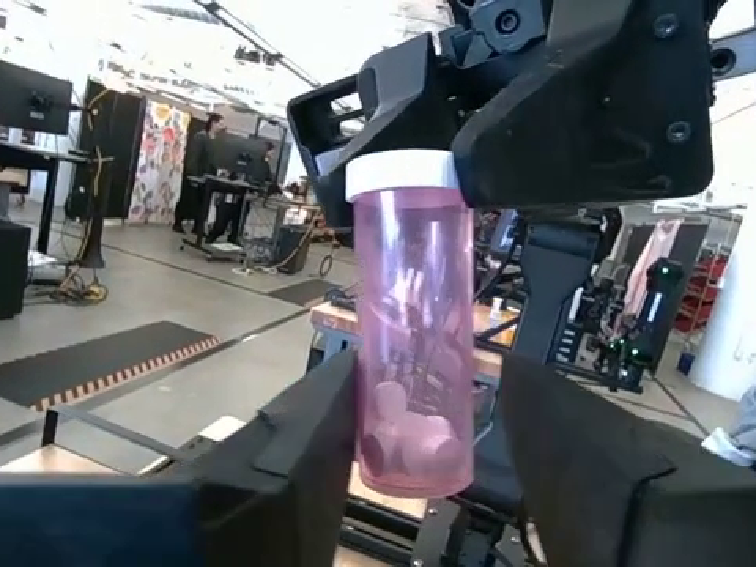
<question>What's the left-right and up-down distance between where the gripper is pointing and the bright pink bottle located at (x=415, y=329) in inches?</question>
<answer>You'd go 0.2 inches to the left and 0.5 inches up.</answer>
